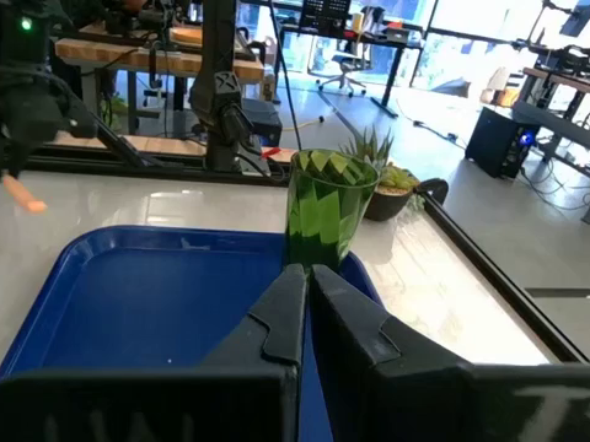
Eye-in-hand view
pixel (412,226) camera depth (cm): 65
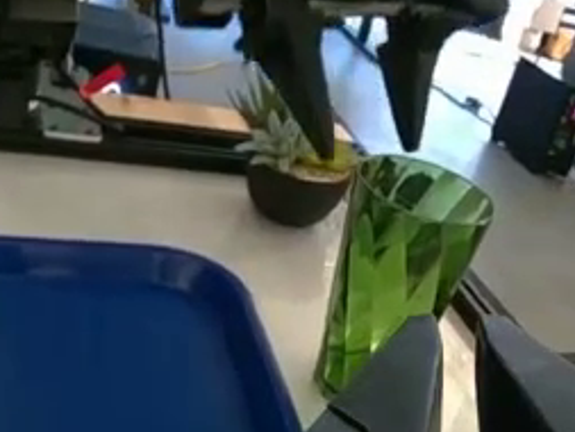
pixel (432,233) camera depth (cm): 42
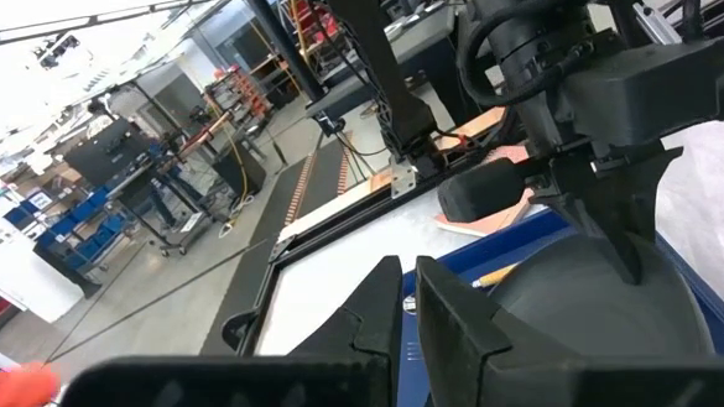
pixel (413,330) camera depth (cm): 49
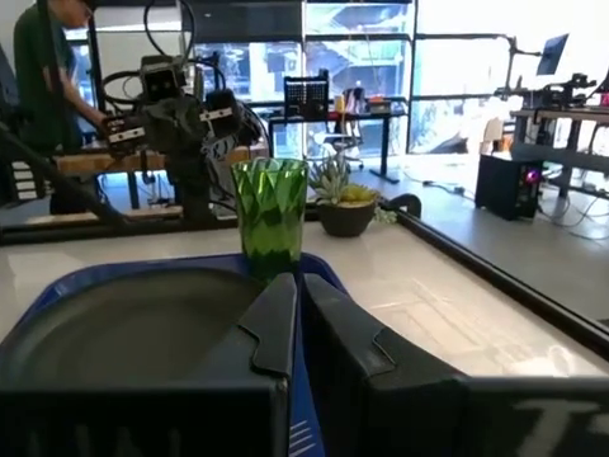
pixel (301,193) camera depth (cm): 45
